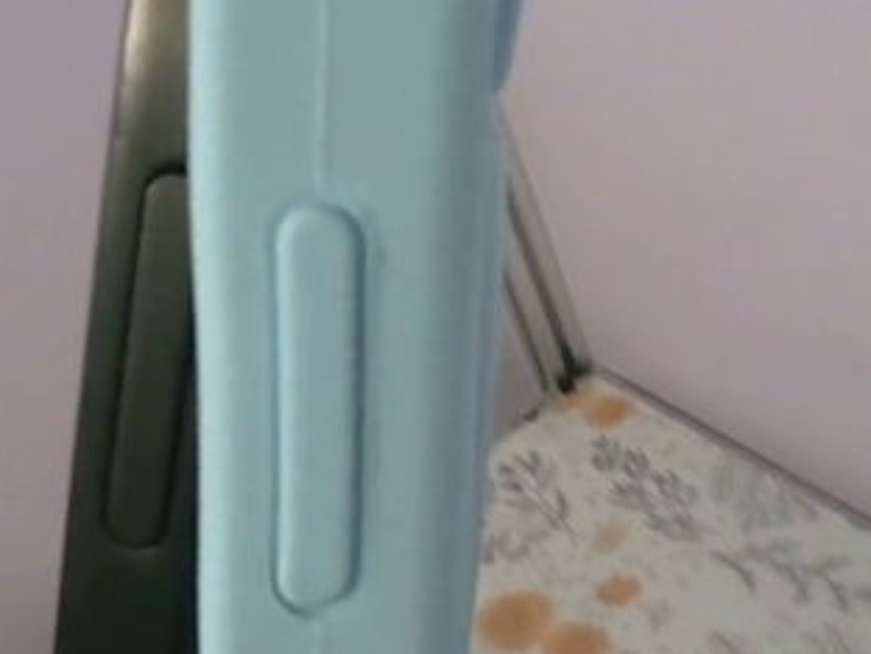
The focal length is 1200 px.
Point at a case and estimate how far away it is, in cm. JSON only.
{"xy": [358, 269], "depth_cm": 4.6}
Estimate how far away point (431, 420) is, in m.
0.049
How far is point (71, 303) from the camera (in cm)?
62.4
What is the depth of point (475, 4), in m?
0.044
